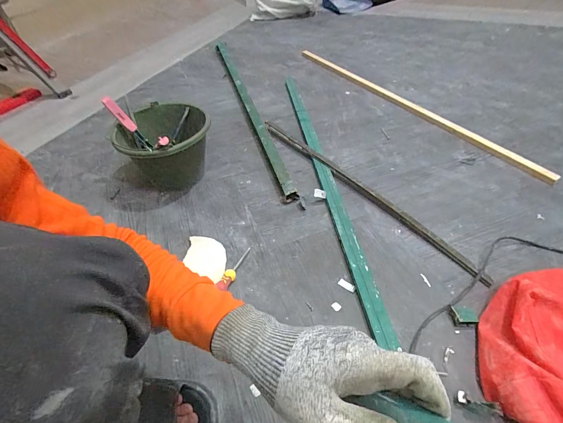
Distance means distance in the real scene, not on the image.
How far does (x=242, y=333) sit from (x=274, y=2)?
7.626 ft

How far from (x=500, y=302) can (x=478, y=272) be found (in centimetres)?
8.1

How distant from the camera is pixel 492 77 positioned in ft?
4.058

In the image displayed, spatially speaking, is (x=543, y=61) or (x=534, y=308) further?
(x=543, y=61)

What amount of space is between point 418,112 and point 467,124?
0.161 m

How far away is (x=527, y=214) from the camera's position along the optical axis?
75.9cm

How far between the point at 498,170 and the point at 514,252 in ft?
0.999

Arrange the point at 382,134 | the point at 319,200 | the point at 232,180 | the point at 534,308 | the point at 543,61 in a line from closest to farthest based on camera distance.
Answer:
1. the point at 534,308
2. the point at 319,200
3. the point at 232,180
4. the point at 382,134
5. the point at 543,61

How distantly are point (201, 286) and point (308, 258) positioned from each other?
395 millimetres

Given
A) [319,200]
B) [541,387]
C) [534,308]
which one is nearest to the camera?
[541,387]

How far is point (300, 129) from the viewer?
1.082 m

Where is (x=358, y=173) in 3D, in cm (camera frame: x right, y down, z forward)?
(22.6, -11.0, 89.0)

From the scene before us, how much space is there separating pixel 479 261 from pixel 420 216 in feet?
0.521

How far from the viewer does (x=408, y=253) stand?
2.276ft

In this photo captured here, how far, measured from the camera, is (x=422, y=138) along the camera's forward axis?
0.994m

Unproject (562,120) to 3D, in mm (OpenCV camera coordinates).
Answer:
(944, -304, 1019)

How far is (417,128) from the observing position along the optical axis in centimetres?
103.4

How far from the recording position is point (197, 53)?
157.0 centimetres

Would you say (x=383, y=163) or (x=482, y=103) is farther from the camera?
(x=482, y=103)

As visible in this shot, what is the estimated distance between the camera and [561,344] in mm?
491

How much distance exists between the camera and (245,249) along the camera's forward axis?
71.6 centimetres

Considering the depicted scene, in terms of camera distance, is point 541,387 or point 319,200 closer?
point 541,387

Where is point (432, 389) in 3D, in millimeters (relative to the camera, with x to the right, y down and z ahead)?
(98, 115, 197)
